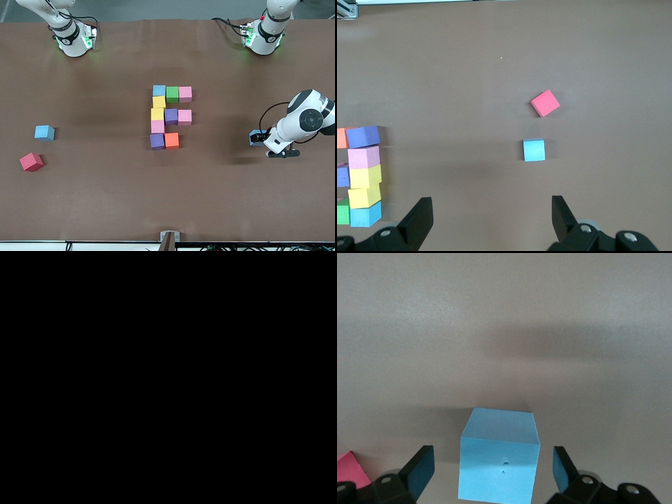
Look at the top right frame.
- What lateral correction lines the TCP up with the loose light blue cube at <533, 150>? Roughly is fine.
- Right by 98 millimetres.
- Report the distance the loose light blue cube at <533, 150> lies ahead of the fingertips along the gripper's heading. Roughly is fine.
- 428 millimetres.
